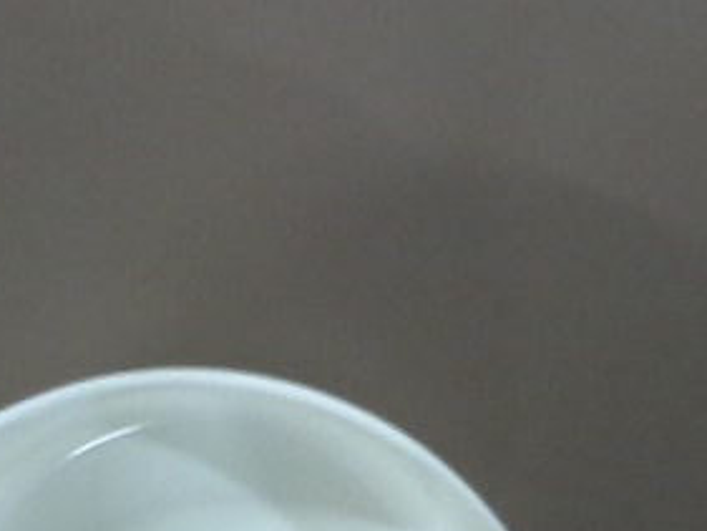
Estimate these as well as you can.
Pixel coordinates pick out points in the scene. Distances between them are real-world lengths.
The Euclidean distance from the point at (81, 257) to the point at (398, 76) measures 7 cm.
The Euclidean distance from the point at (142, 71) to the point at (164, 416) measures 6 cm.
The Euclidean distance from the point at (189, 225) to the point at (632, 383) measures 9 cm.
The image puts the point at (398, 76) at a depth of 21 cm.
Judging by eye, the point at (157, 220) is 21 cm from the camera.
